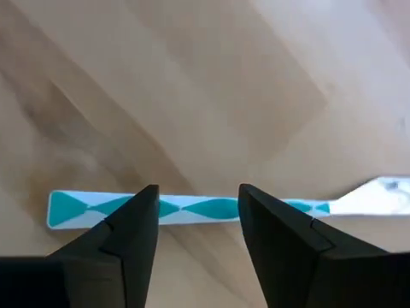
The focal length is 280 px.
Q1. What's the range from the camera to the knife handle near (188, 208)?
A1. Roughly 116 mm.

Q2. Tell me if the point at (119, 127) is nearer to the camera than 77 mm. Return a boolean.
A2. False

Q3. What distance is the point at (32, 121) from the camera at?
A3. Roughly 105 mm.

Q4. The point at (110, 19): less than 69 mm from camera? Return a boolean.
A4. False

Q5. Camera-to-point at (157, 270) range?
A5. Roughly 119 mm.

Q6. Find the depth of the point at (280, 28).
A6. Roughly 128 mm.

Q7. Estimate depth: the point at (178, 151).
A7. Roughly 119 mm.

